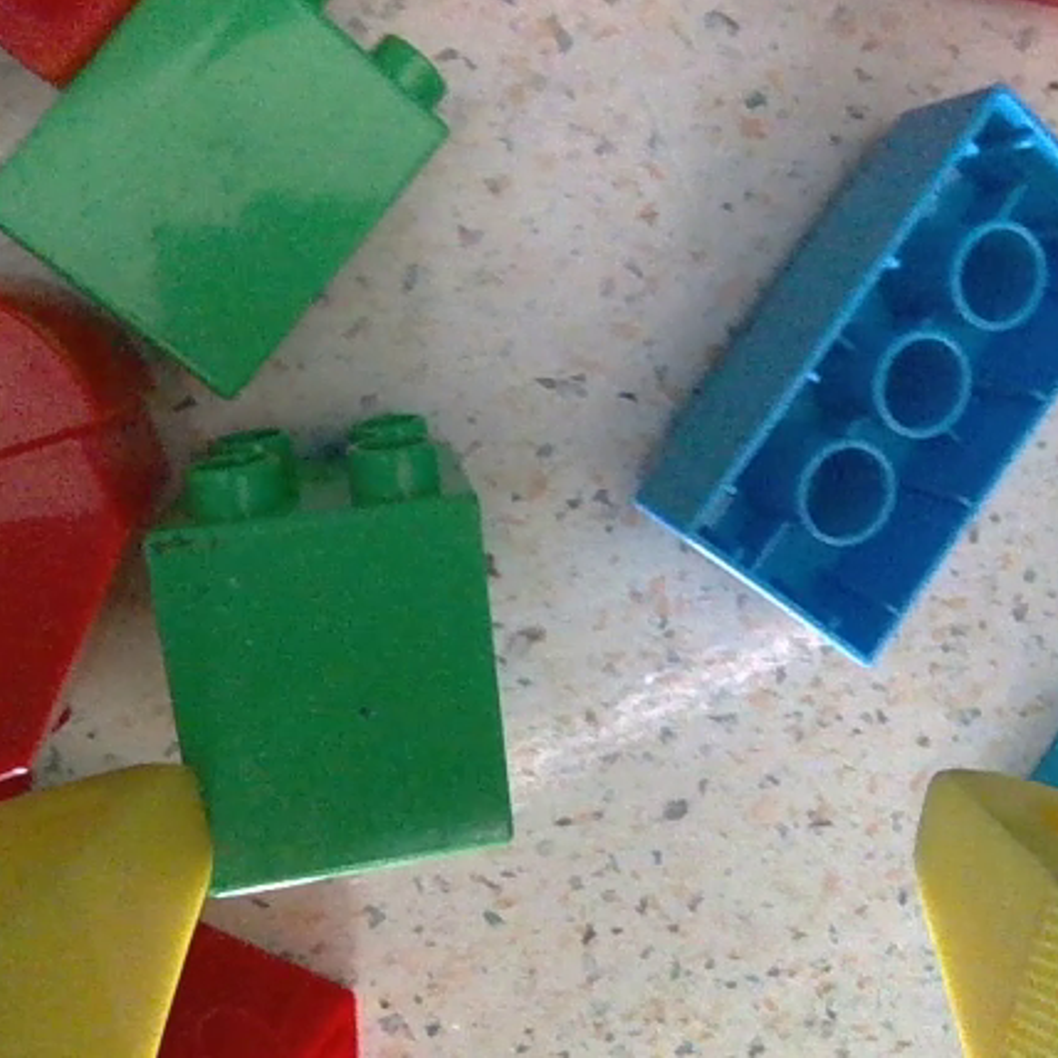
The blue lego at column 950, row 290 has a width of 4 centimetres.
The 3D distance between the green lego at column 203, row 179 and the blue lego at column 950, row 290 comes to 8 centimetres.
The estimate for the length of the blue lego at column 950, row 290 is 6 centimetres.
